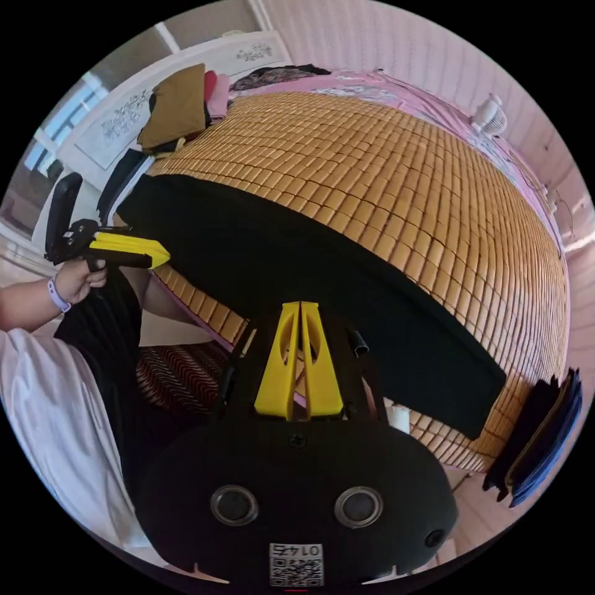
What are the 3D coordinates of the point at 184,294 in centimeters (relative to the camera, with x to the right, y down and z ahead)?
(-18.1, -1.6, 24.0)

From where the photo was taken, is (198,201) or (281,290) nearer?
(281,290)

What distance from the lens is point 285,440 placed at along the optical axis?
44mm

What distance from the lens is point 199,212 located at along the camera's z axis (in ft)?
0.847

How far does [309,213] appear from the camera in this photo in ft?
0.745

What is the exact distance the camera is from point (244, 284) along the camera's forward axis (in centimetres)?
21.9

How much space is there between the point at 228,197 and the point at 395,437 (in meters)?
0.345

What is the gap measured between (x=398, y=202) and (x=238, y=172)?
0.292 m

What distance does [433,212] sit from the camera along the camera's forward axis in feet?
0.665

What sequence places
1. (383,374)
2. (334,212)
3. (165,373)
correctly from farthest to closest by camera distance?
(165,373) > (334,212) > (383,374)

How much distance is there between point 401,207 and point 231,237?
0.258m

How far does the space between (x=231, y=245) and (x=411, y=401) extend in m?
0.316

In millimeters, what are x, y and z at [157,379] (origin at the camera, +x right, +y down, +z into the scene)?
(-303, 161, 280)

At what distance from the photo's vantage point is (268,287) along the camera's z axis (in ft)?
0.699

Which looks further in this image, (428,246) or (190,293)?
(190,293)

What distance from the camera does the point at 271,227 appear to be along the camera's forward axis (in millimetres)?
227

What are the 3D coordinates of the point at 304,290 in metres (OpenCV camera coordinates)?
(0.006, -0.015, 0.205)

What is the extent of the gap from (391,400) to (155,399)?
1.287 ft

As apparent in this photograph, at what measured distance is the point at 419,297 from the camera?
0.182m

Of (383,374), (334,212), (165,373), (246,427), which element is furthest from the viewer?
(165,373)

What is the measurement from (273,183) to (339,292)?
0.705 ft

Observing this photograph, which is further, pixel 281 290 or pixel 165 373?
pixel 165 373

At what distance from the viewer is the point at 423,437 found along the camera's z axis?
0.500 ft
